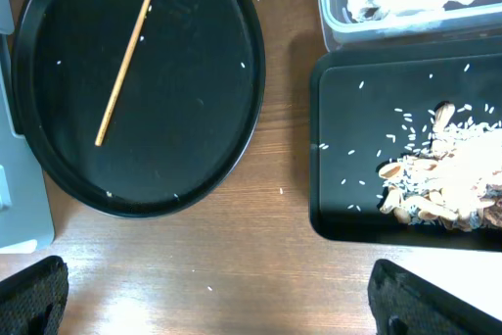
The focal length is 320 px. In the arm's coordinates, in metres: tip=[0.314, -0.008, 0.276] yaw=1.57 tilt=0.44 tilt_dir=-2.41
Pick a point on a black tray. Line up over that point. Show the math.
Black tray: at (354, 116)
Spot straight below the gripper: (292, 164)
Gap right in the image ~ 0.065 m
Gap up in the image ~ 0.056 m
Image right, in the arm's axes = (cos(yaw), sin(yaw)) = (cos(1.57), sin(1.57)) = (0.001, 1.000)
Image up, in the arm's axes = (-sin(yaw), cos(yaw)) = (-1.000, 0.001)
Move = gap right * image right + gap up * image up = 0.065 * (0.001, 1.000) + 0.056 * (-1.000, 0.001) = (-0.056, 0.065) m
New position = tip + move = (0.314, -0.008) + (-0.056, 0.065) = (0.258, 0.057) m
Length of the move = sqrt((-0.056)**2 + 0.065**2) = 0.086 m
Lined up before moving (within 0.02 m)? 0.086 >= 0.02, so no
